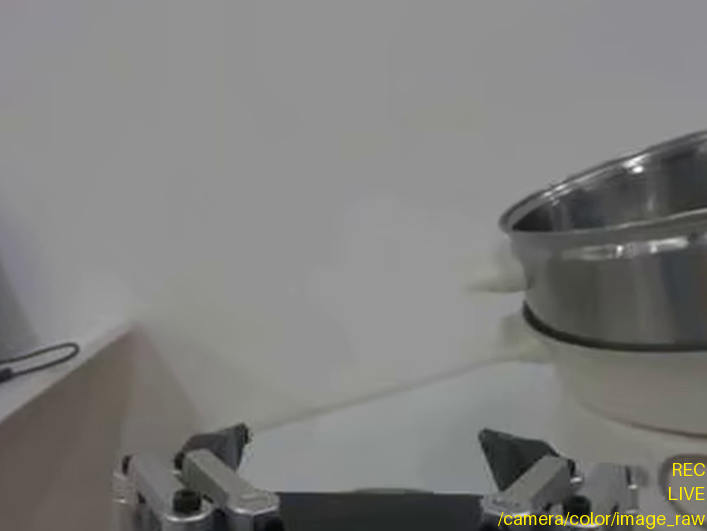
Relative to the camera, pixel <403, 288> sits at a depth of 29.4 inches.
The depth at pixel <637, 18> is 25.7 inches.
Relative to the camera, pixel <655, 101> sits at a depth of 26.2 inches.
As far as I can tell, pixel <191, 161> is 29.1 inches from the camera.
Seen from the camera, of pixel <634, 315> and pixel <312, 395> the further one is pixel <312, 395>.
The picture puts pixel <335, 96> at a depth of 27.9 inches.
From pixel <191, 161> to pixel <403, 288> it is 12.2 inches.
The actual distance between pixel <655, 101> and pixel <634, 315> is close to 17.1 inches.
